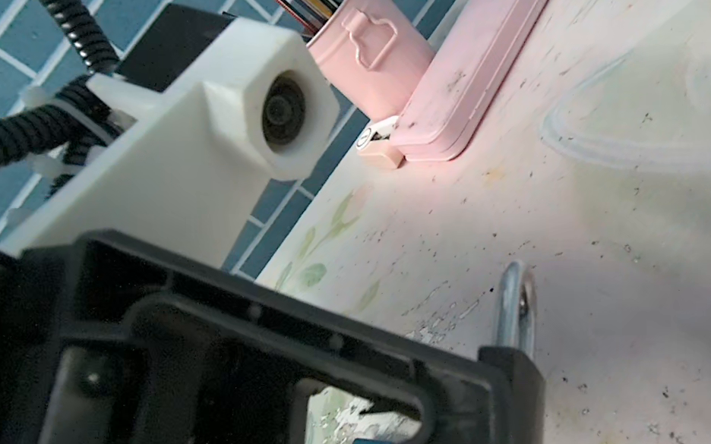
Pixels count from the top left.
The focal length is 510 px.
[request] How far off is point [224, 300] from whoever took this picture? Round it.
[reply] 10cm
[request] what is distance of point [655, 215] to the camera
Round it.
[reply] 23cm
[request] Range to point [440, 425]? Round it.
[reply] 9cm
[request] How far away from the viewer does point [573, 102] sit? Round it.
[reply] 33cm
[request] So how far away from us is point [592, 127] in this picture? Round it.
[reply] 30cm
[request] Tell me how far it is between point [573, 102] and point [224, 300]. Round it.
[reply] 30cm
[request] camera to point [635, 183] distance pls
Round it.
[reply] 25cm
